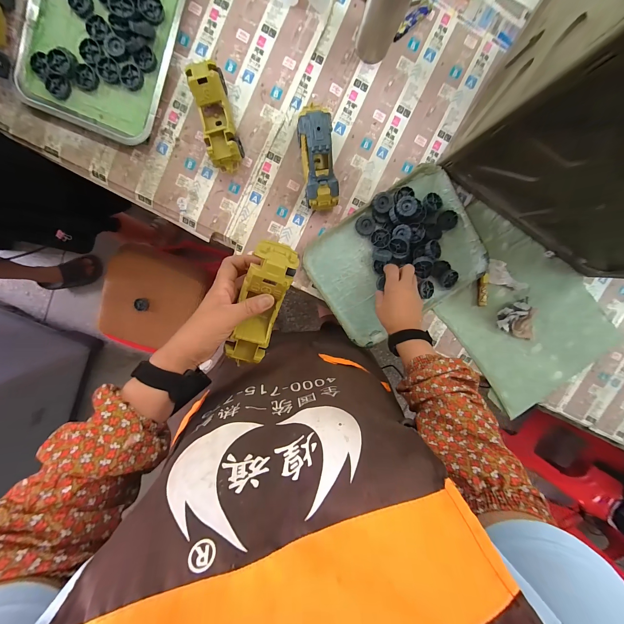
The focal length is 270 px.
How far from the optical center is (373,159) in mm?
536

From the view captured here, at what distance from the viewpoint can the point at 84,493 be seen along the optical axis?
25.2 cm

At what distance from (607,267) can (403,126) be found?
1.590ft

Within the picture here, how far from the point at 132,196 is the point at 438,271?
65.2 cm

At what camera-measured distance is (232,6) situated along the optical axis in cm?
48.6

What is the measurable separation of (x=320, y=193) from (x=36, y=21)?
23.73 inches

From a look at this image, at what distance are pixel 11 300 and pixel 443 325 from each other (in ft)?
6.288

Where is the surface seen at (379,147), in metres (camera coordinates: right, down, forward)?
(0.135, -0.330, 0.533)

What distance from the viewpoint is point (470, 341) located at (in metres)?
0.617

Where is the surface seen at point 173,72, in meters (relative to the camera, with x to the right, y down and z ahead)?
(-0.259, -0.449, 0.499)

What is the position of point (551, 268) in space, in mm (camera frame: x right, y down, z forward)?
(523, -96, 582)

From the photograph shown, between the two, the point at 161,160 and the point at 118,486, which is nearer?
the point at 118,486

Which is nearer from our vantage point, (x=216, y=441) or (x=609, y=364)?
(x=216, y=441)

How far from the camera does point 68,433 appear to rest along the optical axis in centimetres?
26.3

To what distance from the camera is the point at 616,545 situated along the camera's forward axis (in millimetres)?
1311

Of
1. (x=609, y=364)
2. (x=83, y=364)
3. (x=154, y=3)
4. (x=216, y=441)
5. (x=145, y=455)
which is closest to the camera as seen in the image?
(x=216, y=441)

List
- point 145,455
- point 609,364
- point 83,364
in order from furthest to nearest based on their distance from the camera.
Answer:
point 83,364 → point 609,364 → point 145,455

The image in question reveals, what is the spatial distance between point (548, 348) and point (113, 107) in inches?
41.57

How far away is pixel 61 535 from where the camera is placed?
23.3cm

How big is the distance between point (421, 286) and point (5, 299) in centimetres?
187.9

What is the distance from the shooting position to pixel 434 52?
50.4cm

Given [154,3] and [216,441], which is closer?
[216,441]

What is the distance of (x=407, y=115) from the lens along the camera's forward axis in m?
0.523
